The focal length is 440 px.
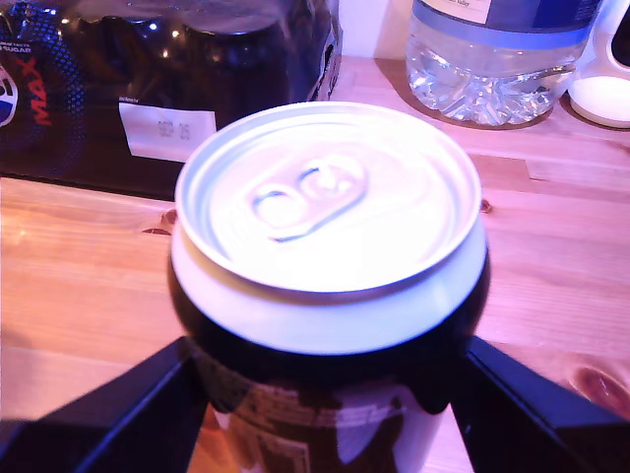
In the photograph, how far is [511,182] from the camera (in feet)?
1.127

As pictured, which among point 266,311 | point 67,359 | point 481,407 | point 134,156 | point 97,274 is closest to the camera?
point 266,311

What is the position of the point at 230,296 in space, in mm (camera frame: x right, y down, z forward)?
(-16, 10, 77)

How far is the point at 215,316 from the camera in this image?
7.8cm

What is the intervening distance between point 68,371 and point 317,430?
18.4 cm

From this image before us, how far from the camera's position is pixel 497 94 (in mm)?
378

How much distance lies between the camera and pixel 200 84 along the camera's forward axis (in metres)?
0.253

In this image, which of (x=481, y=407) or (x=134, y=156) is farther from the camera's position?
(x=134, y=156)

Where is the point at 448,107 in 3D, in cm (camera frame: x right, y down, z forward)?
(11.5, -11.9, 40.7)

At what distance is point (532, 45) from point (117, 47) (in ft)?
0.962

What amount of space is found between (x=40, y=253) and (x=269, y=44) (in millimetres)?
187

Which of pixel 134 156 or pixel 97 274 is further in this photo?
pixel 134 156

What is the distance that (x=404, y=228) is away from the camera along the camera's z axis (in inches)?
3.35

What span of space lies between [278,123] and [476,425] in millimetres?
86

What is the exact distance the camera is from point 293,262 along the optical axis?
0.079 meters

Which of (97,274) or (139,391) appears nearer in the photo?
(139,391)

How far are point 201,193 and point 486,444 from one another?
0.274ft

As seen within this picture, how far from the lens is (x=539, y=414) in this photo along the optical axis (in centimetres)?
8.1

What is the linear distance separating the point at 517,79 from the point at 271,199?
13.55 inches

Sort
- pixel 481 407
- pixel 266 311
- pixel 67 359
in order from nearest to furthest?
pixel 266 311
pixel 481 407
pixel 67 359

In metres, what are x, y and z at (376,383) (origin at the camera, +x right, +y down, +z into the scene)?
(0.010, 0.025, 0.078)

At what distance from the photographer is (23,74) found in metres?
0.271

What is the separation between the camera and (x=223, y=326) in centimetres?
7.8
